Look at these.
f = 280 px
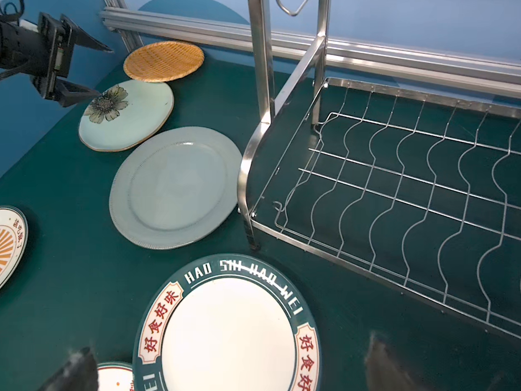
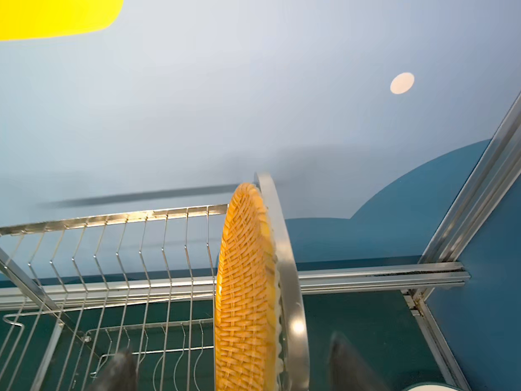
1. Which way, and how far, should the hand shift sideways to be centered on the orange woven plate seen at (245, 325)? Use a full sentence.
The horizontal offset in the image from the tool tip to the orange woven plate seen at (245, 325) is 17 millimetres right.
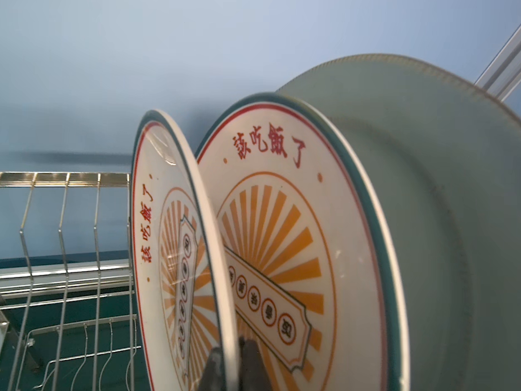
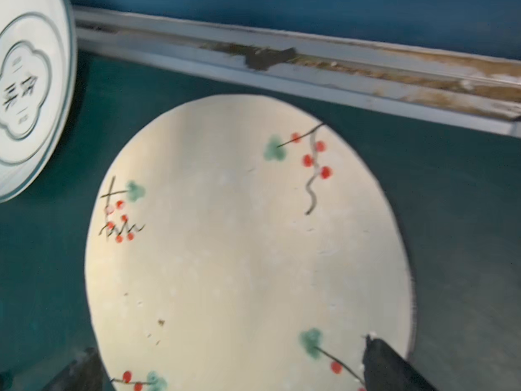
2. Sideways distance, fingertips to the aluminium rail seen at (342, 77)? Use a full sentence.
The lateral shift required before the jaws line up with the aluminium rail seen at (342, 77) is 69 millimetres right.
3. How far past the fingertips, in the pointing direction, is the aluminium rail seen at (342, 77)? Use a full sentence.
The approach-axis offset between the TCP and the aluminium rail seen at (342, 77) is 109 millimetres.
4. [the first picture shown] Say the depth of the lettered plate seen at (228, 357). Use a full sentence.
Looking through the camera, the lettered plate seen at (228, 357) is about 312 millimetres away.
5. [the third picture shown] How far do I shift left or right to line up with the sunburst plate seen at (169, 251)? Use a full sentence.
The side offset from the fingertips to the sunburst plate seen at (169, 251) works out to 33 millimetres left.
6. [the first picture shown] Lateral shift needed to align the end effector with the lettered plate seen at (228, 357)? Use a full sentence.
The arm's lateral step to align the jaws with the lettered plate seen at (228, 357) is 6 millimetres right.
